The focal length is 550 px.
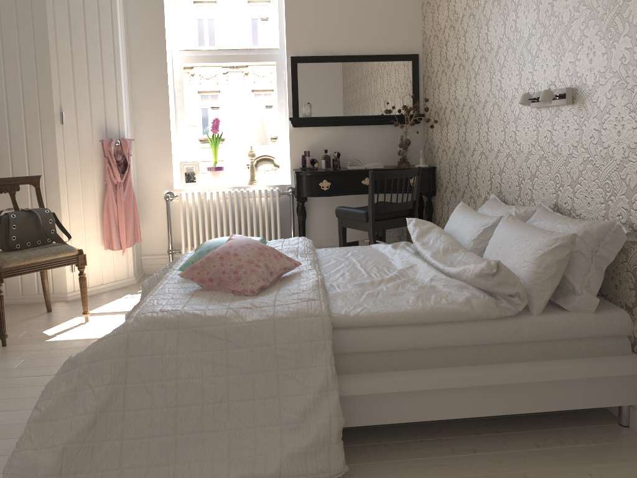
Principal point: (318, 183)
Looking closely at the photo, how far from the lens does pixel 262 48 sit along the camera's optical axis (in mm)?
4706

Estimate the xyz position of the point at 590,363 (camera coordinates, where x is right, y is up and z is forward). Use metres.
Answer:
(0.95, -0.63, 1.92)

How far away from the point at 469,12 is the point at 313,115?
1.54 metres

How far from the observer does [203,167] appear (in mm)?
4720

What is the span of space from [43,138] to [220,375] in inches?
104

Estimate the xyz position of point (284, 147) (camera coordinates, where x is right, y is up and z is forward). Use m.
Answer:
(-0.29, 0.31, 4.75)

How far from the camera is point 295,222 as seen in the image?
4.57 metres

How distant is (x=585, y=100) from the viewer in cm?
223

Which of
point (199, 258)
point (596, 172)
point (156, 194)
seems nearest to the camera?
point (596, 172)

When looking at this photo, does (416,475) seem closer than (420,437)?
Yes

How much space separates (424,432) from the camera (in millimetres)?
2014

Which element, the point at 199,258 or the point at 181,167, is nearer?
the point at 199,258

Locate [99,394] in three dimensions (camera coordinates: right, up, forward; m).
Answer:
(-0.68, -0.66, 1.71)

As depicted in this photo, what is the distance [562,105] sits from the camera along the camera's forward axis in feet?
7.92

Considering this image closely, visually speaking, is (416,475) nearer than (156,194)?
Yes

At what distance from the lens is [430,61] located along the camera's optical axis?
4339mm

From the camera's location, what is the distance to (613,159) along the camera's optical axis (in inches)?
81.4

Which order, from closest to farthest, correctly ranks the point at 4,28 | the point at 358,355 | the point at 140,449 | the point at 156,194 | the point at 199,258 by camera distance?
the point at 140,449 → the point at 358,355 → the point at 199,258 → the point at 4,28 → the point at 156,194

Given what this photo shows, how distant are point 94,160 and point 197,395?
265 centimetres

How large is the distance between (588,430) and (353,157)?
281 centimetres

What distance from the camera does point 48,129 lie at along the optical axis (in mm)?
3714

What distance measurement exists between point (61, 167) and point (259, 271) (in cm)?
229

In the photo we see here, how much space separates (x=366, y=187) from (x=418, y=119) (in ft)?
2.61
